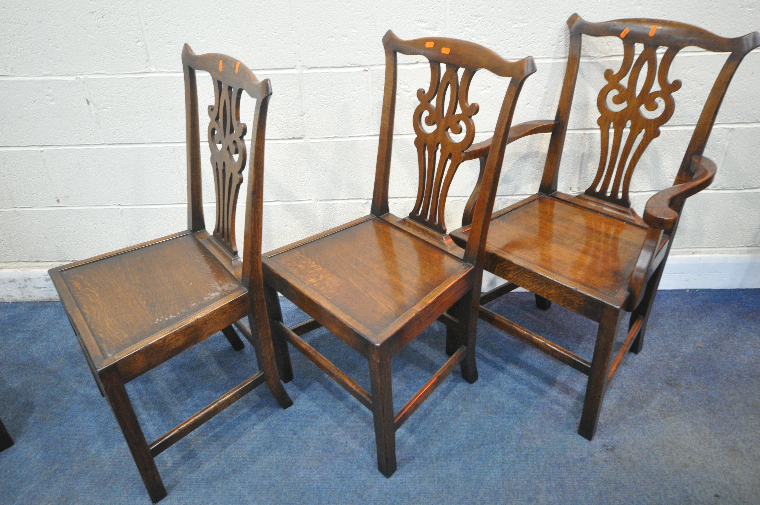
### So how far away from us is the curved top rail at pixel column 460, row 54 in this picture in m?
1.3 metres

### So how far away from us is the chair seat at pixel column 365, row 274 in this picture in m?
1.4 metres

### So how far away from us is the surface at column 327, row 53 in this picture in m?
1.6 metres

